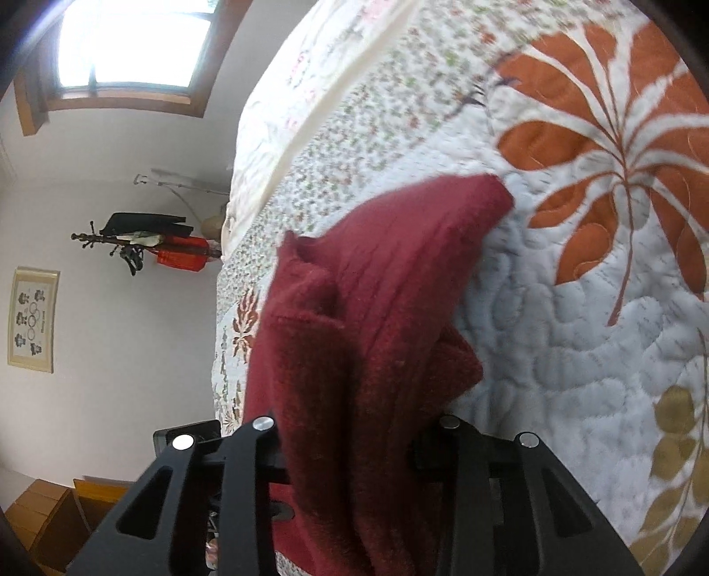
Compare the coat stand at (x=138, y=248) with point (x=190, y=214): which one is closer to the camera? The coat stand at (x=138, y=248).
What's the range from the camera to point (x=357, y=388)? In m, please. 0.08 m.
What distance separates point (x=337, y=193) from the camera? In m, please. 0.27 m.
I need to know if point (x=139, y=367) is closer than 3 m to the camera. (Y/N) Y.
quick check: point (x=195, y=99) or point (x=152, y=241) closer to cam? Point (x=195, y=99).
Compute the depth of point (x=191, y=402) in camera coordinates. In m, please. 1.81 m.
